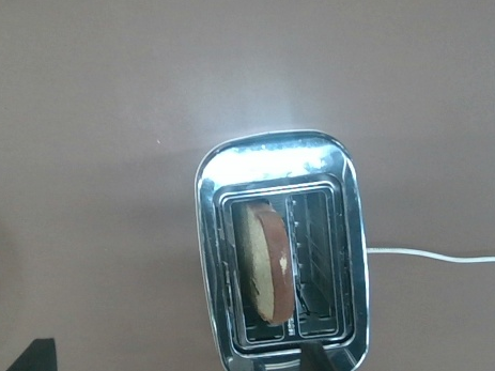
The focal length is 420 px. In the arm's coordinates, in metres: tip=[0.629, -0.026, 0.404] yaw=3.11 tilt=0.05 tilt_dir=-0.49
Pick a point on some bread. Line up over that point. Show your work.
Bread: at (265, 247)
Going straight down, the gripper lands at: (208, 241)
Offset right in the image ≈ 0.050 m
Offset up in the image ≈ 0.003 m
Image right, in the arm's axes = (cos(yaw), sin(yaw)) = (cos(3.11), sin(3.11)) = (-1.000, 0.032)
Image up, in the arm's axes = (-sin(yaw), cos(yaw)) = (-0.032, -1.000)
Move = offset right × image right + offset up × image up = 0.050 × (-1.000, 0.032) + 0.003 × (-0.032, -1.000) = (-0.050, -0.001) m
Goal = tip + move = (0.629, -0.026) + (-0.050, -0.001) = (0.579, -0.027) m
Length of the move = √((-0.050)² + (-0.001)²) = 0.050 m
Already lined up (within 0.02 m)? 0.050 ≥ 0.02, so no
